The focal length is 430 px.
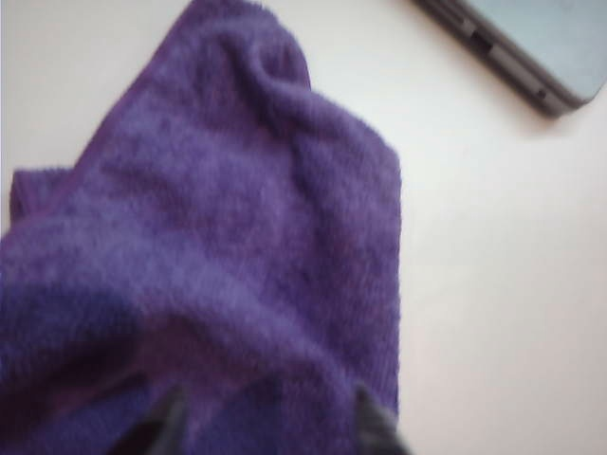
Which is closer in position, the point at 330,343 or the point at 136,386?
the point at 136,386

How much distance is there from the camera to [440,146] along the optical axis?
222 mm

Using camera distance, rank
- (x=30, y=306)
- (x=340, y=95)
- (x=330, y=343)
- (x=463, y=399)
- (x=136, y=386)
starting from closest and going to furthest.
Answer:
(x=30, y=306)
(x=136, y=386)
(x=330, y=343)
(x=463, y=399)
(x=340, y=95)

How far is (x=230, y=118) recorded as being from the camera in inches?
7.51

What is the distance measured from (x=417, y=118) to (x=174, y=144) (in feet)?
0.405

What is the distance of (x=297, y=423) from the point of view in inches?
5.50

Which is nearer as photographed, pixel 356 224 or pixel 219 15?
pixel 356 224

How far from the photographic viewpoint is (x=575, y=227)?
226 millimetres

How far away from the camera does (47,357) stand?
11.8cm

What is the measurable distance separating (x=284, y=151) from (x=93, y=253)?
0.089 m

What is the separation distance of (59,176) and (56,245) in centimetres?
4.6

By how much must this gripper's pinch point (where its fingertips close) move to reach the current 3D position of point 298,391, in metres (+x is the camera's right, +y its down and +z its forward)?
(0.005, 0.015, 0.045)

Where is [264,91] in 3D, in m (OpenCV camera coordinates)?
(-0.020, -0.058, 0.181)

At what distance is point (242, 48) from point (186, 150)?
1.98 inches

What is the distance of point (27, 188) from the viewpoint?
0.505 feet

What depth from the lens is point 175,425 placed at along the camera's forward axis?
0.281 feet

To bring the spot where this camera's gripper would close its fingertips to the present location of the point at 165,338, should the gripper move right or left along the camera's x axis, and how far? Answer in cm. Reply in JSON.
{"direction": "left", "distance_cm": 3.5}

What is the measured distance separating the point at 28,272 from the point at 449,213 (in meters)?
0.172

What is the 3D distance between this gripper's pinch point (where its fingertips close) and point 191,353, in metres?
0.050

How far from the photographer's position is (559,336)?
0.668 ft

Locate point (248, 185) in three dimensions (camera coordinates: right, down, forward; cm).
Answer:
(-2.6, -1.8, 17.7)

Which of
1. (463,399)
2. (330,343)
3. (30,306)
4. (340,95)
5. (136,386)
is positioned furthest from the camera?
(340,95)

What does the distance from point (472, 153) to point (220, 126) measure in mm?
130

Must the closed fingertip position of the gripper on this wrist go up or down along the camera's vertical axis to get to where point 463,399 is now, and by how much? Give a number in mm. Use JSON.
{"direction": "down", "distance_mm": 34}

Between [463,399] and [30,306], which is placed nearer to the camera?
[30,306]

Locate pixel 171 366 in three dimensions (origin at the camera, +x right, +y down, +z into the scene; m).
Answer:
(-0.045, 0.044, 0.138)

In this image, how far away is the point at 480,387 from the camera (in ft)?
0.612
